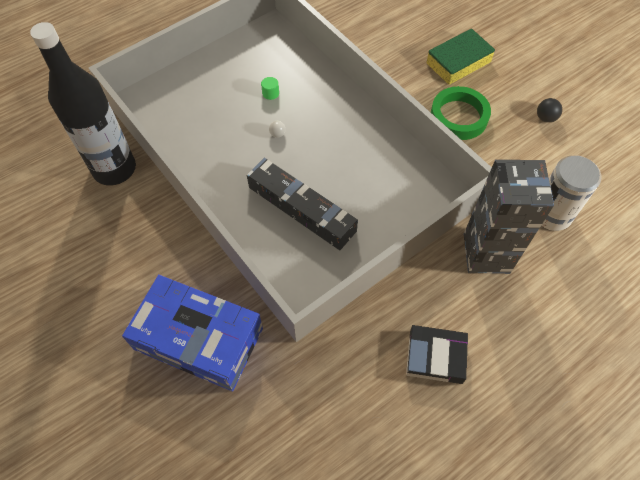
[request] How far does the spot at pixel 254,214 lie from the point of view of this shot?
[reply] 98.8 centimetres
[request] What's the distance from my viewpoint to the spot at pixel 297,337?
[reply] 87.3 centimetres
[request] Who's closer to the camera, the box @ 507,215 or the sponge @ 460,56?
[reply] the box
